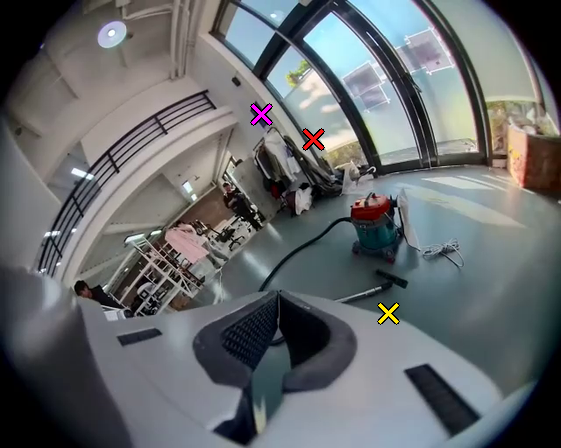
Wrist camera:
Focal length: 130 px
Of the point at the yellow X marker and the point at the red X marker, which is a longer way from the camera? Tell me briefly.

The point at the red X marker, I'd say.

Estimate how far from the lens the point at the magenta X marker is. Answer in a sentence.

The camera is 6.4 feet from the point at the magenta X marker.

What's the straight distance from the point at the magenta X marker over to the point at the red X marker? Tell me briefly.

Estimated: 3.4 feet.

